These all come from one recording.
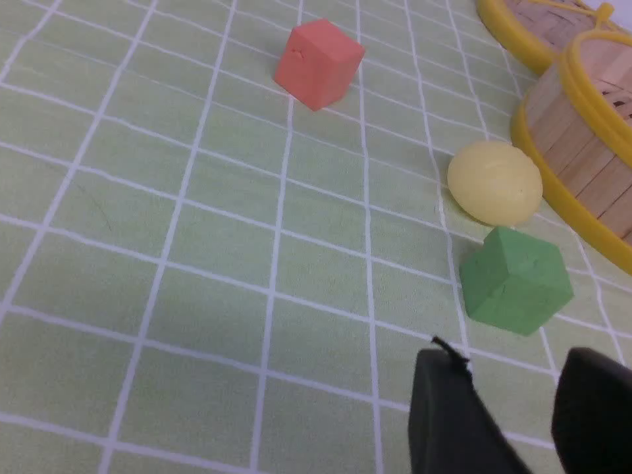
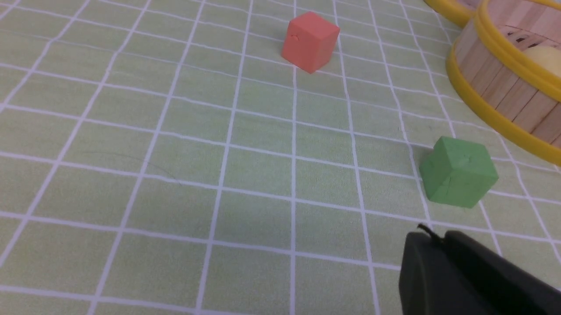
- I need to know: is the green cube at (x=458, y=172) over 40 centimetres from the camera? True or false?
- False.
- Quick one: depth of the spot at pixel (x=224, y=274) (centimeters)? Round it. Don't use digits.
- Twenty-one centimetres.
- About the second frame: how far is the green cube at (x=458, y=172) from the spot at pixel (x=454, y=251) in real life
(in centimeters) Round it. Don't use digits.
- Eighteen centimetres.
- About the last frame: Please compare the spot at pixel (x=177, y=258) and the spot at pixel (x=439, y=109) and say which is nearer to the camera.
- The spot at pixel (x=177, y=258).
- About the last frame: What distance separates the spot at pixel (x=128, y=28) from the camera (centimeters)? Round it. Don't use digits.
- Thirty-four centimetres.
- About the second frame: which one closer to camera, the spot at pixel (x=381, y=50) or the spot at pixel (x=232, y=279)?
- The spot at pixel (x=232, y=279).
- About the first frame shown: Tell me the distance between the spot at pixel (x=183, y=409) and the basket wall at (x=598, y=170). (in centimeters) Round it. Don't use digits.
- Twenty-nine centimetres.
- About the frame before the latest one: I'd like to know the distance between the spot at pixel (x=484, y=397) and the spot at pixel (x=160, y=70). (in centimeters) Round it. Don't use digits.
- Twenty-four centimetres.
